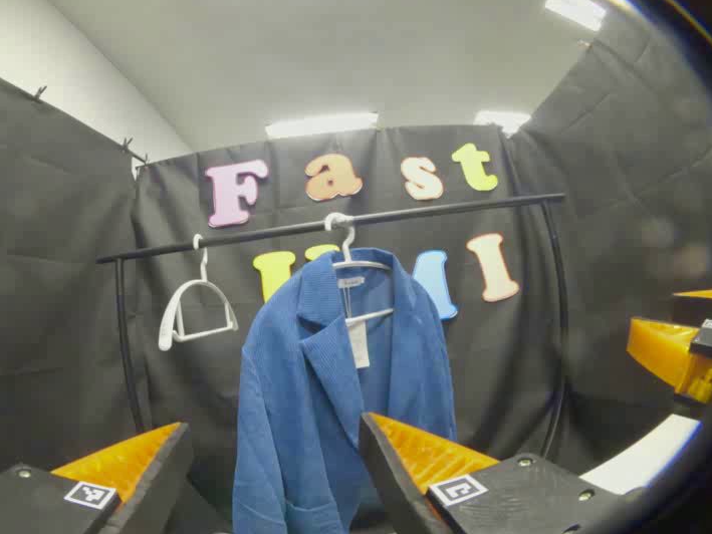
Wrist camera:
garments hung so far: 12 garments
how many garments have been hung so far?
12 garments
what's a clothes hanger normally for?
It holds a garment up so it can be hung without creasing.
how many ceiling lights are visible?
Three.
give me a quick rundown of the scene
A blue jacket hangs on a white hanger from a dark clothes rail, with an empty white hanger to its left. Behind it is a black fabric backdrop with colorful letters stuck on it. Orange and black gripper fingers with square markers show along the bottom edge.
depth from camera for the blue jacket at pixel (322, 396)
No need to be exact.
about 42cm
